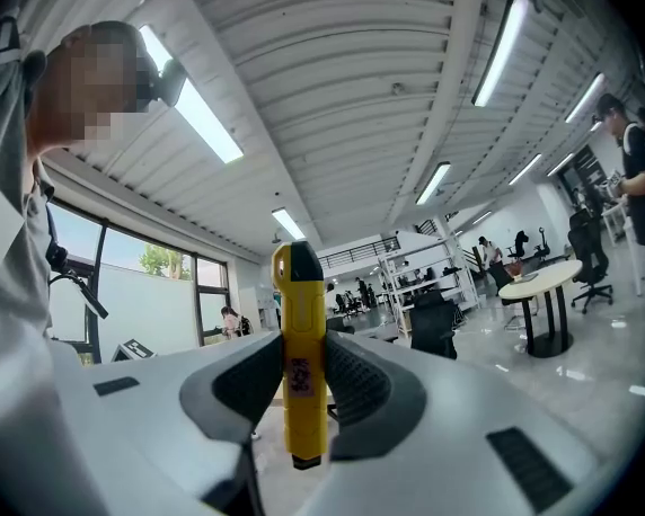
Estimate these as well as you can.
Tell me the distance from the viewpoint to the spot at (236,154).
about 122 centimetres

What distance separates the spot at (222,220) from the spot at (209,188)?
about 84 centimetres

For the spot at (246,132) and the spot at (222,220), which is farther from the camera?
the spot at (222,220)

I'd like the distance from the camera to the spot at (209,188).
about 188 centimetres

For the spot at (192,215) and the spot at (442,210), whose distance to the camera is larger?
the spot at (442,210)

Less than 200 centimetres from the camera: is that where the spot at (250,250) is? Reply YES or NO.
NO

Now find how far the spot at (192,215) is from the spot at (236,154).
about 170 centimetres

